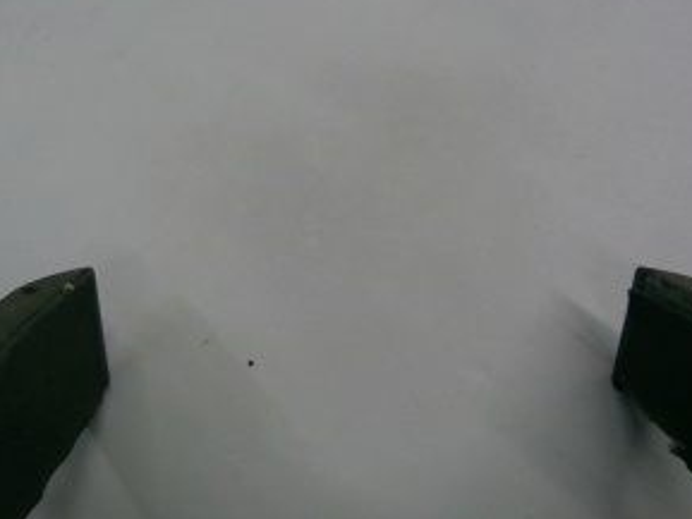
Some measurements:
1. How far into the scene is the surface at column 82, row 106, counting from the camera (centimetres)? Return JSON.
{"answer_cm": 12.1}
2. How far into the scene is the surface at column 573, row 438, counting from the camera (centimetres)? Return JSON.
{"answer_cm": 9.5}
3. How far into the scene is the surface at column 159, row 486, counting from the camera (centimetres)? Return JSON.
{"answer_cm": 8.7}
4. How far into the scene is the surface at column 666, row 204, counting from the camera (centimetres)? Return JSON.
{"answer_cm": 11.7}
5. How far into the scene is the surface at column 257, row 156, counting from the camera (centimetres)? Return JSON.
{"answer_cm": 11.7}
